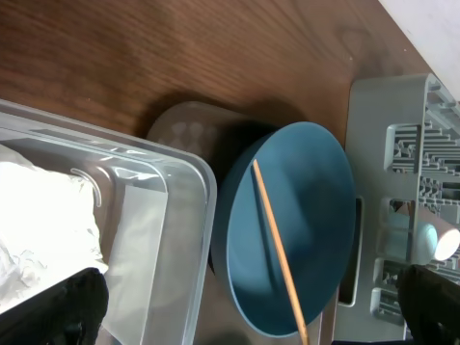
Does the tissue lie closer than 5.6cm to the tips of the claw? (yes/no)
No

